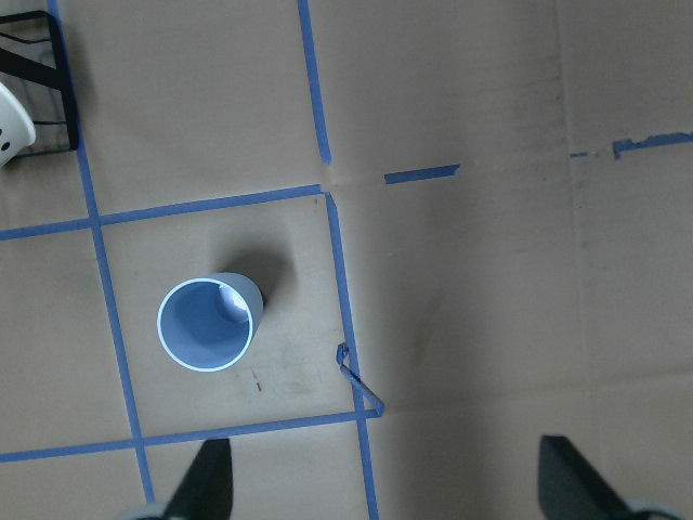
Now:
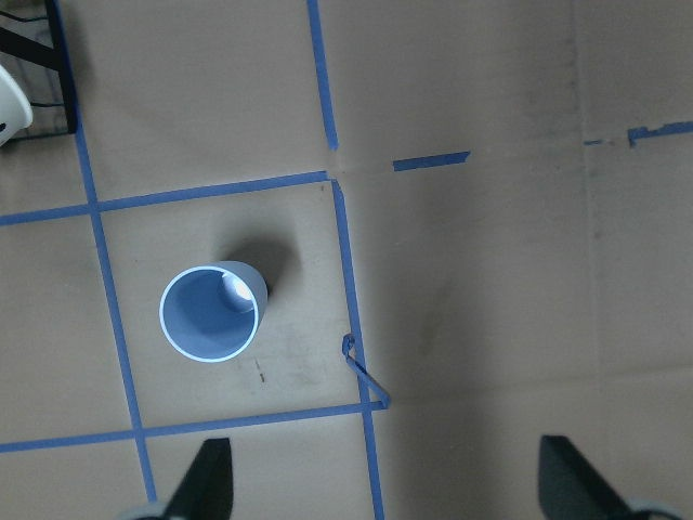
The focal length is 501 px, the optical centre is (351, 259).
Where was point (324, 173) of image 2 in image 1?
[317, 187]
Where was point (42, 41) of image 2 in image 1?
[45, 62]
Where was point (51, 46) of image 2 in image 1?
[54, 66]
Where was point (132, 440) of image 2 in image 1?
[132, 449]
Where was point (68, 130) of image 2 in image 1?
[70, 147]
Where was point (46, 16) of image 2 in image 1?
[49, 38]
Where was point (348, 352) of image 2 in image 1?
[342, 361]
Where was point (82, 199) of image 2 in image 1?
[84, 214]
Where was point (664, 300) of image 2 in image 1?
[652, 308]
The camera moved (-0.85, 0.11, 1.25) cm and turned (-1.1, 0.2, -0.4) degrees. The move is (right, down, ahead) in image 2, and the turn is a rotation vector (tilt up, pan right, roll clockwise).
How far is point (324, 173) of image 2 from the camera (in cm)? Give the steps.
Match in image 1: (317, 187)
Lens distortion: small
Corrected for the turn = (317, 187) rotated by (1.1, -0.2, 0.4) degrees = (316, 177)
Shift in x = 316 − 324 = -8 px, too small to triangulate
Depth by eye ≈ 48.2 cm
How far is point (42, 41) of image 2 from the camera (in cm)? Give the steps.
Match in image 1: (45, 62)
Lens distortion: small
Corrected for the turn = (45, 62) rotated by (1.1, -0.2, 0.4) degrees = (42, 48)
Shift in y = 48 − 41 = 7 px, too small to triangulate
Depth by eye ≈ 46.4 cm
